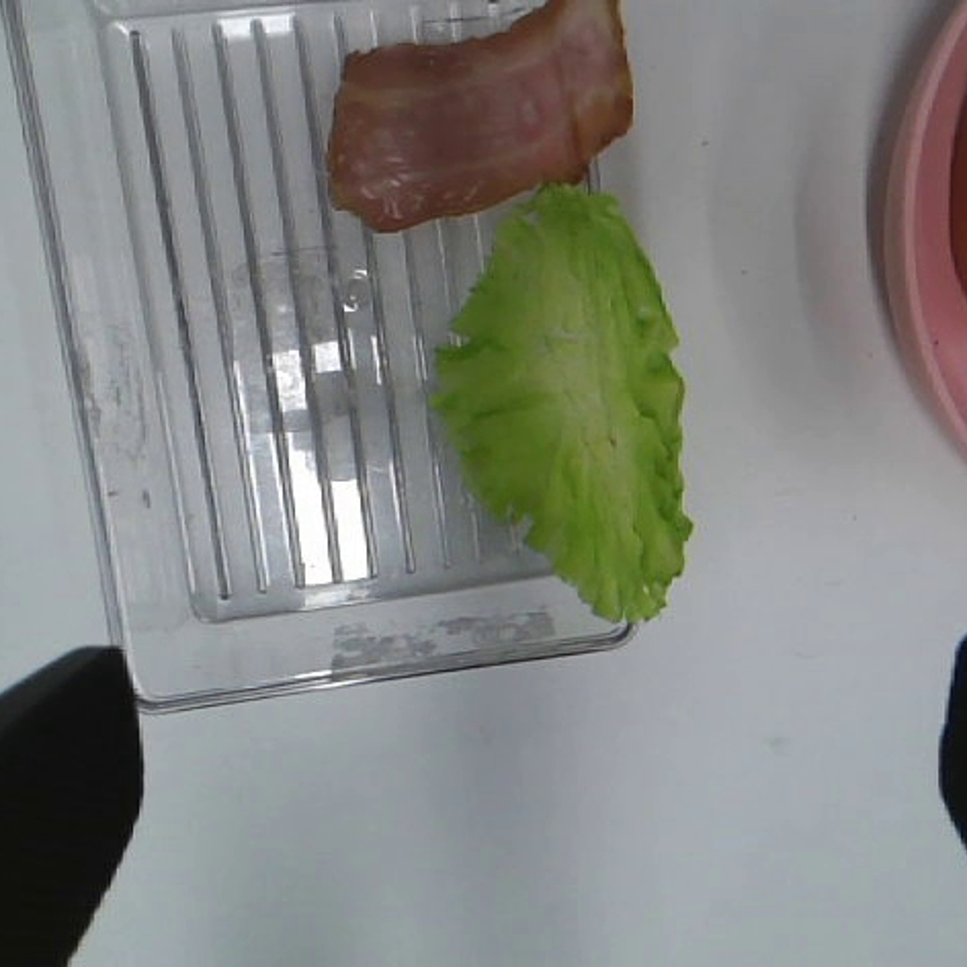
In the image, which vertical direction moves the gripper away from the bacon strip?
down
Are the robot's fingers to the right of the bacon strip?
yes
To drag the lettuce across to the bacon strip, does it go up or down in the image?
up
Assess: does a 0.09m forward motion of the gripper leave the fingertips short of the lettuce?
yes
